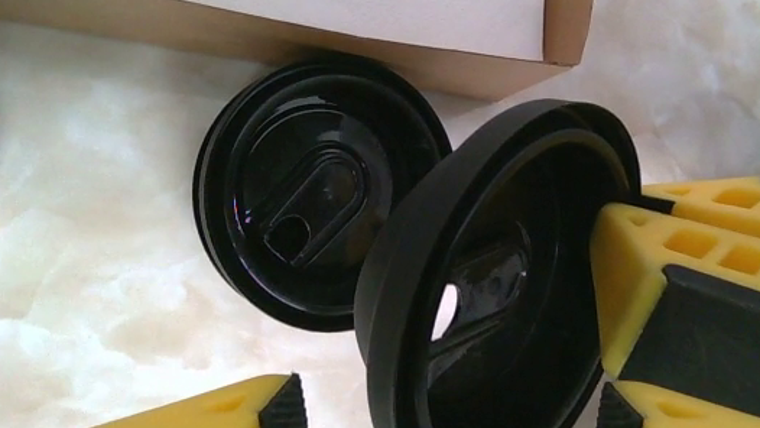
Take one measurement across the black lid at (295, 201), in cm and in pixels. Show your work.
Actual size ≈ 8.2 cm
Opposite edges: (244, 294), (372, 64)
Size in pixels = √((372 - 244)² + (294 - 64)²) = 263 px
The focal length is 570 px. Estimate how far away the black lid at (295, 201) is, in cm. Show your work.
Distance = focal length · actual size / size in pixels = 570 · 8.2 / 263 = 17.8 cm
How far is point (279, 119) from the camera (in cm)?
17.8
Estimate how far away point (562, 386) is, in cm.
14.6
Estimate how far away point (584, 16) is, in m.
0.20
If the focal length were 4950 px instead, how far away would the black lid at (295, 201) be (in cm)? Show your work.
Distance = focal length · actual size / size in pixels = 4950 · 8.2 / 263 = 154.3 cm
